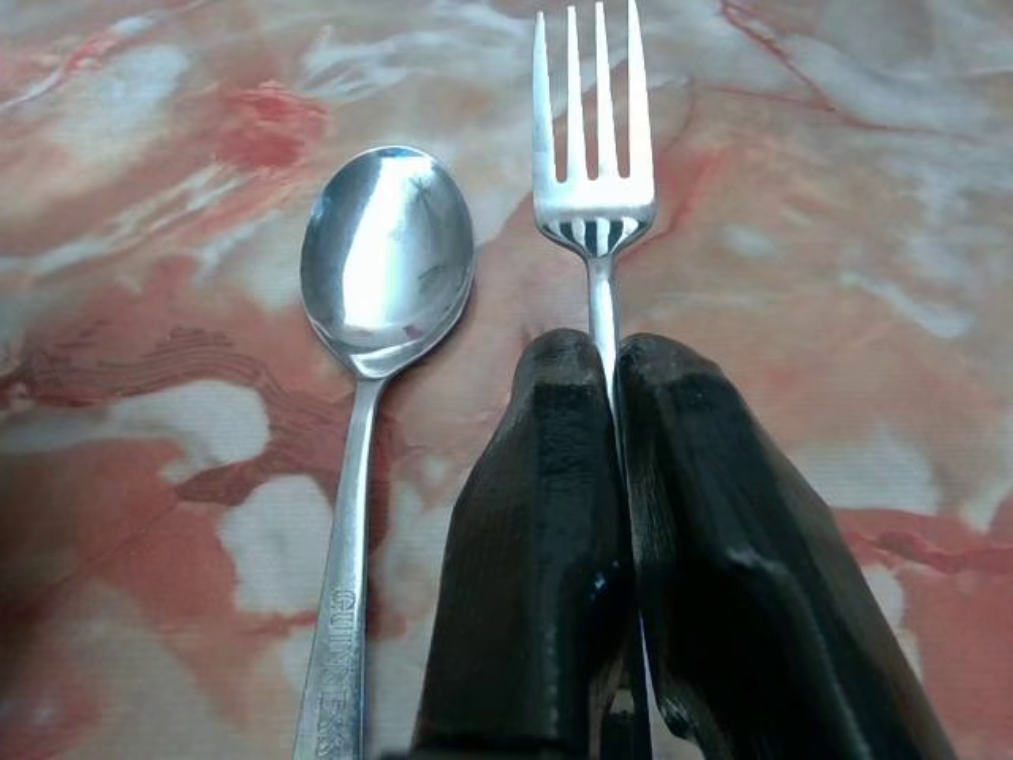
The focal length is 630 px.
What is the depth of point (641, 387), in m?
0.08
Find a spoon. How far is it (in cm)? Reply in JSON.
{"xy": [388, 246], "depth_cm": 13.7}
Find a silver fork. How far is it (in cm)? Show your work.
Pixel: (595, 214)
Endpoints: (535, 206), (654, 200)
Size in pixels = √((654 - 535)² + (206 - 200)²) = 119 px
True size ≈ 2.7 cm
Depth = focal length × true size / size in pixels = 630 × 2.7 / 119 = 14.3 cm
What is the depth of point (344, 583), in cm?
10.3
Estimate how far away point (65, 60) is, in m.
0.22
